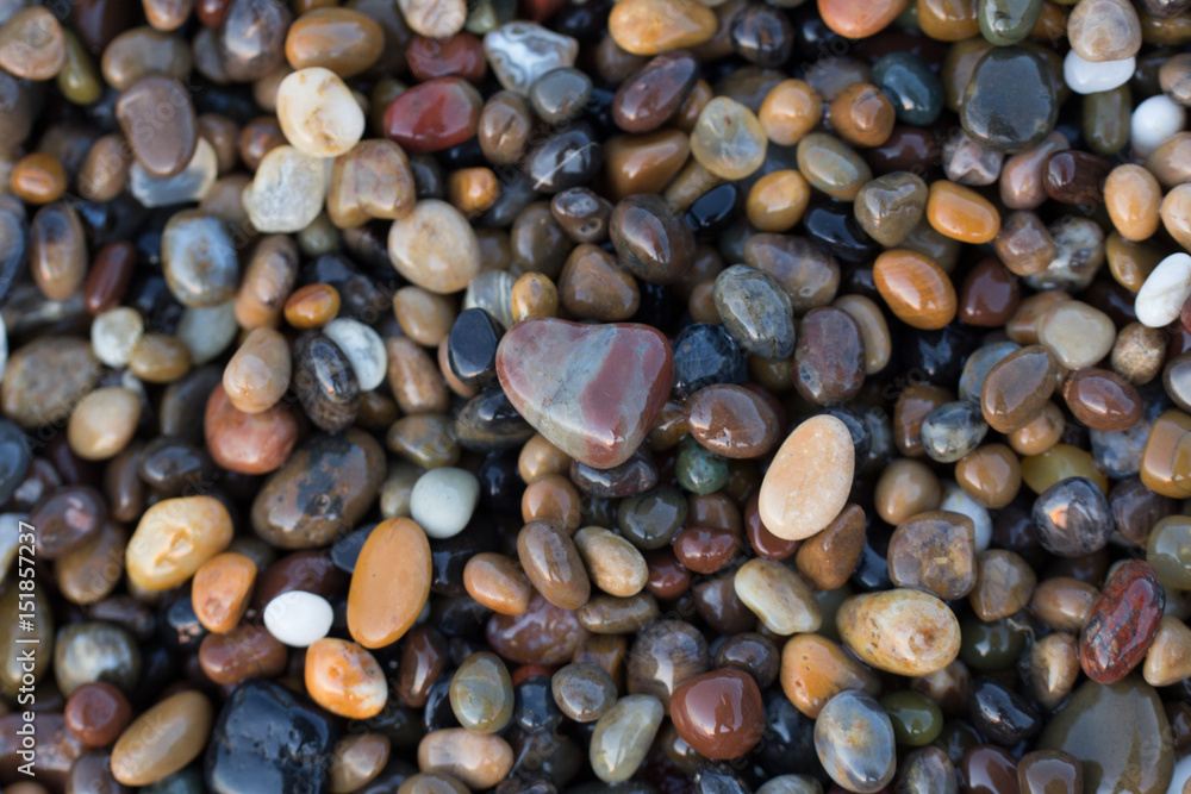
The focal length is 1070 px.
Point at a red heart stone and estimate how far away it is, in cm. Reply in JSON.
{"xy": [587, 383], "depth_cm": 18.7}
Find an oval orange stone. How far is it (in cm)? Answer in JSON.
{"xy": [388, 583], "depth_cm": 19.6}
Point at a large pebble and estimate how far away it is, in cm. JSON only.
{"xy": [899, 631], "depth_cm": 18.5}
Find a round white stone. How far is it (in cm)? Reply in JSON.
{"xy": [319, 113], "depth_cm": 21.1}
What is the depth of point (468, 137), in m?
0.220
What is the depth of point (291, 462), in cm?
21.2
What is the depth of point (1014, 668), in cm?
19.7
